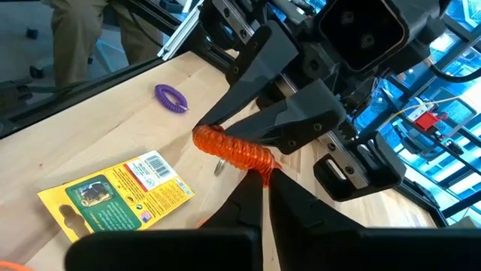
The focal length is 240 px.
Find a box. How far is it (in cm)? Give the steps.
Location: (121, 199)
Edges: (59, 222), (180, 178)
Span in the image = √((180 − 59)² + (222 − 178)²) = 129 px
Real span ≈ 11.3 cm
Distance = focal length × real span ÷ span in the image = 240 × 11.3 ÷ 129 = 21.0 cm
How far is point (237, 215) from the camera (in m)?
0.064
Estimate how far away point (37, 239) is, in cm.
17.5
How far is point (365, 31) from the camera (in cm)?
14.3
